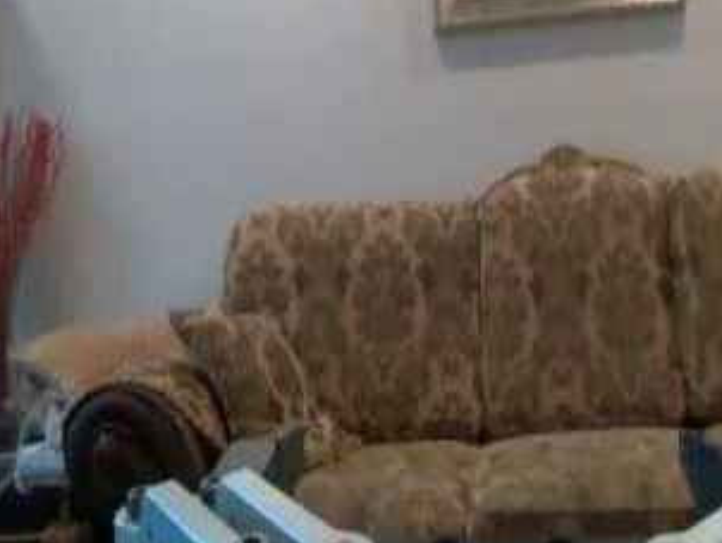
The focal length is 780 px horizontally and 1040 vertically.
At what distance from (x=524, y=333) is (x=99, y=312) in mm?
1428

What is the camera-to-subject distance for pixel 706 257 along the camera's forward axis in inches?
77.85

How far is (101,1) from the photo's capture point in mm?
2689

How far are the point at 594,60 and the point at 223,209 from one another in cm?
123.7

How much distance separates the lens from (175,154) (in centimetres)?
262.5

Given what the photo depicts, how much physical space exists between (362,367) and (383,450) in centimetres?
22.0

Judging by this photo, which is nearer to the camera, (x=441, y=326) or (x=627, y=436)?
(x=627, y=436)

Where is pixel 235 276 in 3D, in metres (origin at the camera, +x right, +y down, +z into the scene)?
(-0.347, 0.006, 2.255)

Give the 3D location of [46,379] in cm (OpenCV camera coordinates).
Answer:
(-80.8, 20.4, 213.8)

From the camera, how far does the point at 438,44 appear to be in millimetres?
2438

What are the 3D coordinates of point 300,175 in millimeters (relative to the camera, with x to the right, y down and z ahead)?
(-190, -234, 2533)

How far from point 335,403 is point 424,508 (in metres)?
0.61

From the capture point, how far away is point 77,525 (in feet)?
5.68

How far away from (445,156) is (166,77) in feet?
3.13

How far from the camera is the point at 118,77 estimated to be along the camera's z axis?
267.2cm

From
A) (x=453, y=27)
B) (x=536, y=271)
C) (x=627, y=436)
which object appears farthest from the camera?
(x=453, y=27)

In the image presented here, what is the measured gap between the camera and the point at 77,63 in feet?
8.88

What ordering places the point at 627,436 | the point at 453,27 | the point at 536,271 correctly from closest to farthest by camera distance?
the point at 627,436 → the point at 536,271 → the point at 453,27

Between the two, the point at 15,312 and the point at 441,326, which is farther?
the point at 15,312

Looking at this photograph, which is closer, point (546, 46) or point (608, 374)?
point (608, 374)

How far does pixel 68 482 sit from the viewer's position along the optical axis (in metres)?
1.73

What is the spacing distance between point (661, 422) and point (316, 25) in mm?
1394

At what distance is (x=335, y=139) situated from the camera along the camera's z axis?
2.51m
